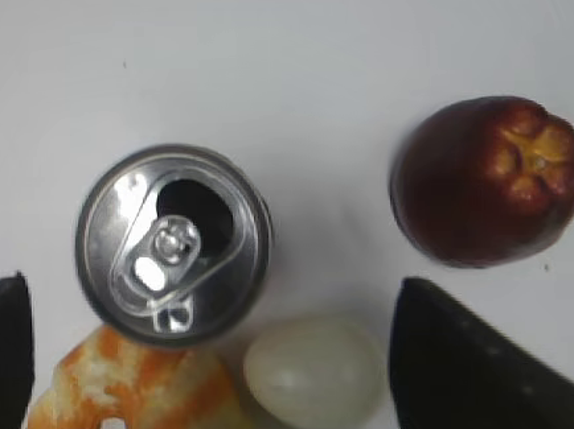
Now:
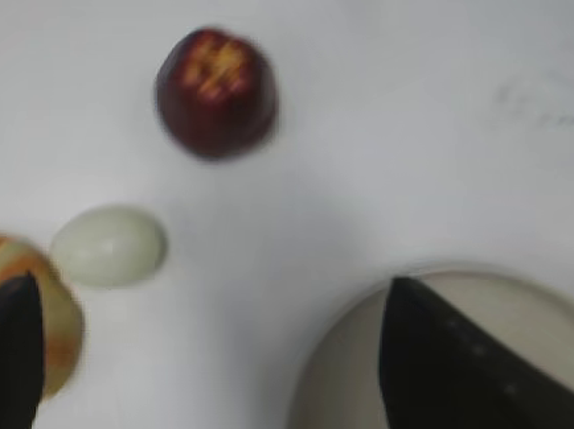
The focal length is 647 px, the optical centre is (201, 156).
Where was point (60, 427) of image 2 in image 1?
out of view
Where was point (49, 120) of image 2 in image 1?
hidden
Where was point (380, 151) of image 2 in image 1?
out of view
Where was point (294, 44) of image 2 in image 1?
hidden
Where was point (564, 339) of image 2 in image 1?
out of view
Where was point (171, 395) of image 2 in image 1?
out of view
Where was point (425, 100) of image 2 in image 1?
out of view
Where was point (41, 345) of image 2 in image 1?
on the gripper
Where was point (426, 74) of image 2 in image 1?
out of view
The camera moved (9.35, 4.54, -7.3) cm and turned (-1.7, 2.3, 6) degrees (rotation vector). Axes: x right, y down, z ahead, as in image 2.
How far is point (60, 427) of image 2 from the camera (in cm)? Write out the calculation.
In image 1: out of view, so can't triangulate
Depth by eye ≈ 35.4 cm
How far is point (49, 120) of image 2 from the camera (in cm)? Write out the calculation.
In image 1: hidden, so can't triangulate
Depth by eye ≈ 37.9 cm
